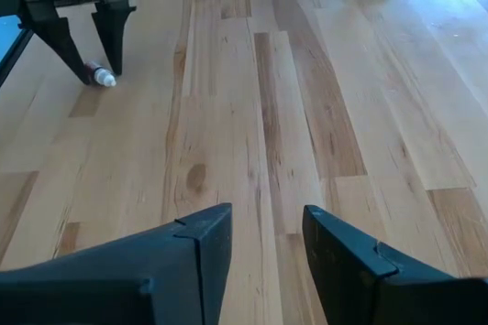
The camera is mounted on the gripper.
Give the horizontal offset in the image from the fingertips to the bottle. Use cm.
=> 17.5 to the left
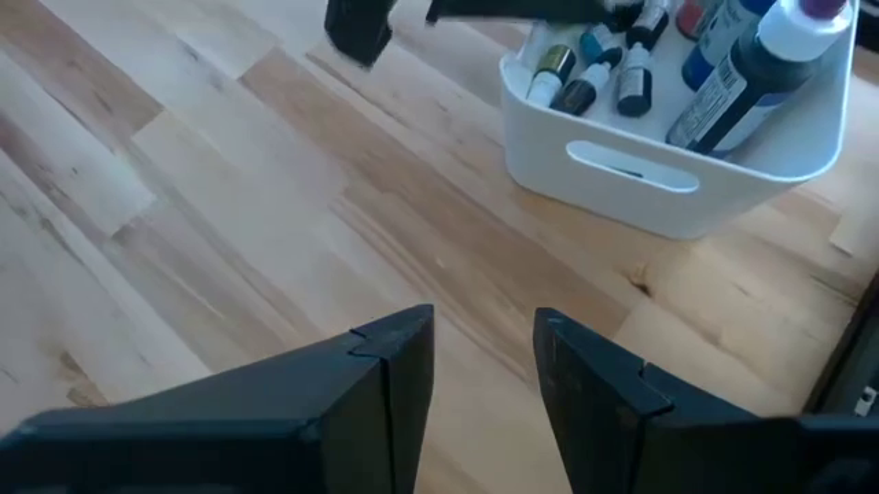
Give the horizontal offset in the image from the fingertips to the white cap at (798, 36). Use cm.
=> 12.6 to the right
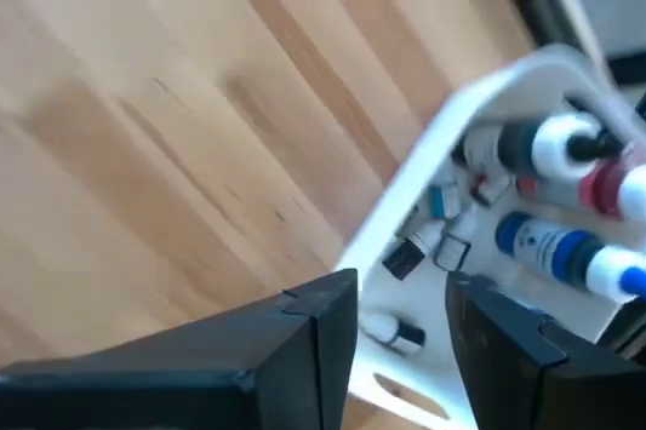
Give the horizontal offset in the image from the fingertips to the bottle at (595, 267). Use cm.
=> 10.7 to the right
